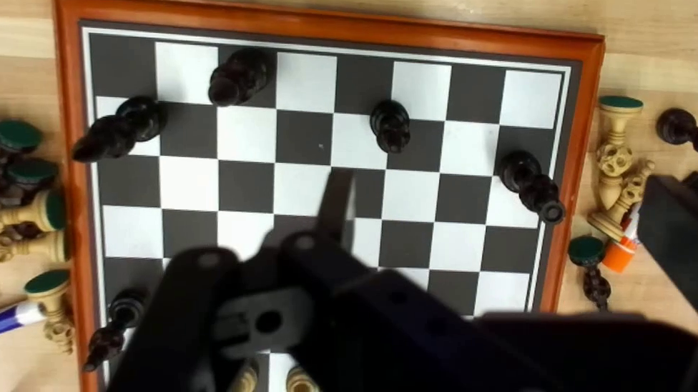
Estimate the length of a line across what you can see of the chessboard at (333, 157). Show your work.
True size: about 36.8 cm
Opposite edges: (67, 174), (586, 141)
Apparent size = sqrt((586 - 67)^2 + (174 - 141)^2) = 520 px
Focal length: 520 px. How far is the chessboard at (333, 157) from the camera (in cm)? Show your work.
Distance from the camera = focal length * true size / apparent size = 520 * 36.8 / 520 = 36.8 cm
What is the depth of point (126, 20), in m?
0.340
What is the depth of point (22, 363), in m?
0.408
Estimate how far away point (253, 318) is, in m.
0.109
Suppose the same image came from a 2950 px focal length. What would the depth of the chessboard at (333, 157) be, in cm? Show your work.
Distance from the camera = focal length * true size / apparent size = 2950 * 36.8 / 520 = 208.8 cm
